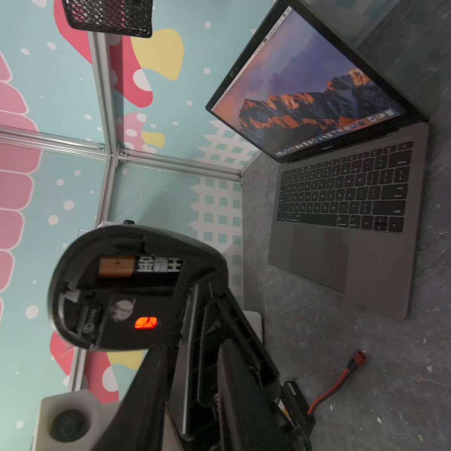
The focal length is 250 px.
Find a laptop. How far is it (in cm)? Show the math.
Location: (302, 97)
Endpoints: (225, 77), (414, 250)
Apparent size = sqrt((414 - 225)**2 + (250 - 77)**2) = 256 px
True size ~ 34.2 cm
Distance = focal length * true size / apparent size = 250 * 34.2 / 256 = 33.4 cm
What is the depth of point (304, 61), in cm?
30.4
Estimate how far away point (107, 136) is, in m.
0.694
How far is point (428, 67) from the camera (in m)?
0.298
